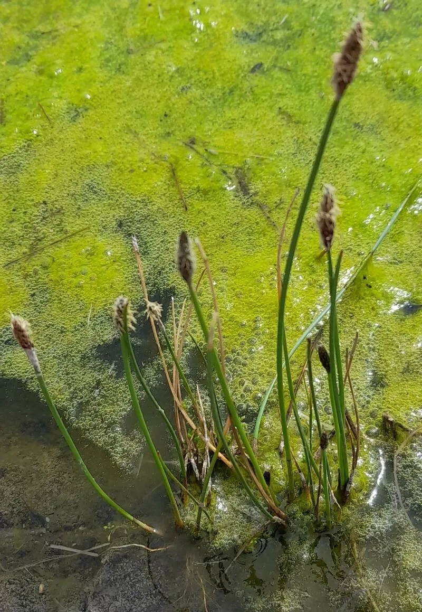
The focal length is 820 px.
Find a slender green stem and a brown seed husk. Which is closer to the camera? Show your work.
Slender green stem: pixel (286, 283), depth: about 44.7 cm
Brown seed husk: pixel (347, 60), depth: about 34.0 cm
Depths: 34.0 < 44.7
Answer: brown seed husk
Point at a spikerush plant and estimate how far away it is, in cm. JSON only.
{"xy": [338, 87], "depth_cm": 34.8}
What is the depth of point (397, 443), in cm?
63.5
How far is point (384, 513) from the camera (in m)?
0.596
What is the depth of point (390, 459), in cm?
62.8
